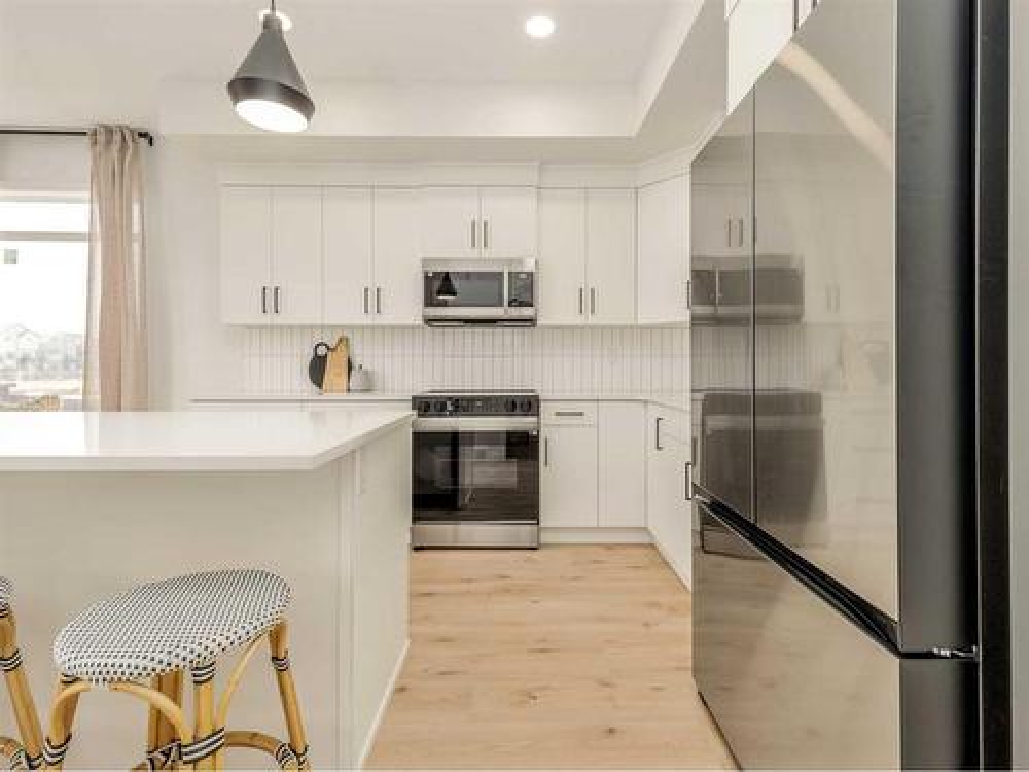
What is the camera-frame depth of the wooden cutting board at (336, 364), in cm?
442.6
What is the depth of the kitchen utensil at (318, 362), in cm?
448.8
